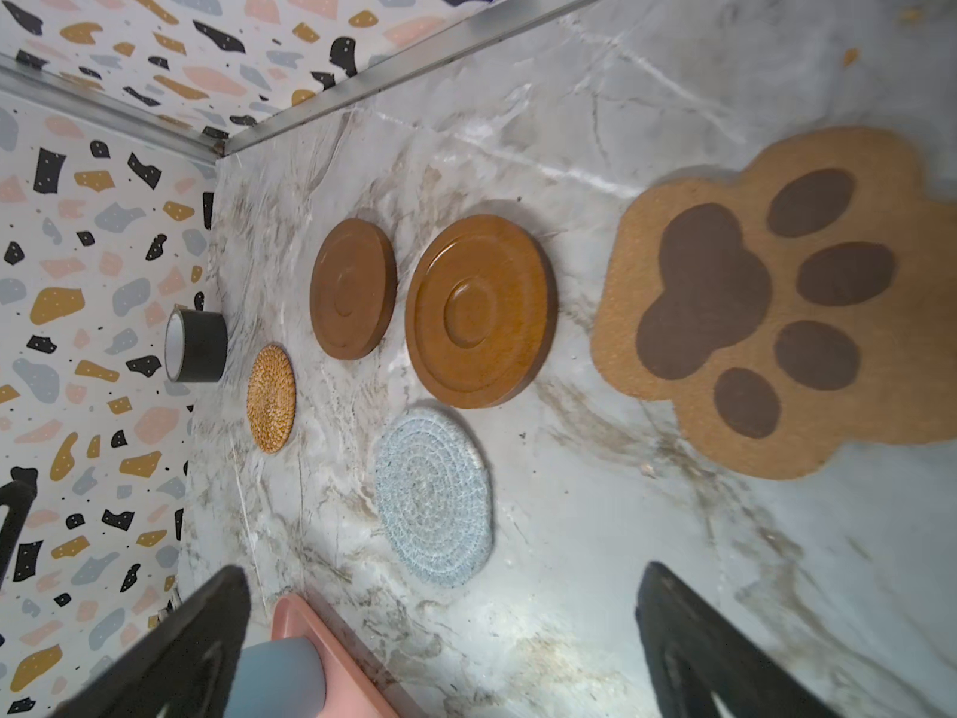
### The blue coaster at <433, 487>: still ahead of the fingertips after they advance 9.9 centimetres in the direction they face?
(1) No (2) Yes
2

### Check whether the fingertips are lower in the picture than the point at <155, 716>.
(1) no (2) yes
1

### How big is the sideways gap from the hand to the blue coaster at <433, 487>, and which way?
Left: 0.4 centimetres

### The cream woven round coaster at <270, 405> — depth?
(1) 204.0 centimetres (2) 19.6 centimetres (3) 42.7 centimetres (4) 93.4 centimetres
3

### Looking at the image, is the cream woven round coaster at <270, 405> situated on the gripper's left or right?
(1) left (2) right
1

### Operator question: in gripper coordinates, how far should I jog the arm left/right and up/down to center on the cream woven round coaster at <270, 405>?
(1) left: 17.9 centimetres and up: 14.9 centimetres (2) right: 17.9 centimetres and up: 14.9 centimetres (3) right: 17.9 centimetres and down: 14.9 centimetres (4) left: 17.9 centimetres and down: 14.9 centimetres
4

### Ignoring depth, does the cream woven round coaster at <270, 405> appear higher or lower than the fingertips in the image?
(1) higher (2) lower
1

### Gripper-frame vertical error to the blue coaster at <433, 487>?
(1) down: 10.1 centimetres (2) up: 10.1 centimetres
1

